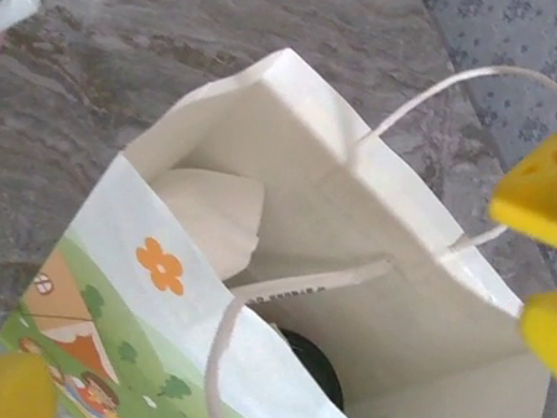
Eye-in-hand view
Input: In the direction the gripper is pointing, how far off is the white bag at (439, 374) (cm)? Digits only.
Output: 19.3
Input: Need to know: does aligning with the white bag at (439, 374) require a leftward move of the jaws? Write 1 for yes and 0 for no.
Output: 0
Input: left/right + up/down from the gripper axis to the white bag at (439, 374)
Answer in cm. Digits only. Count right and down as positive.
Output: [6.2, 19.2]
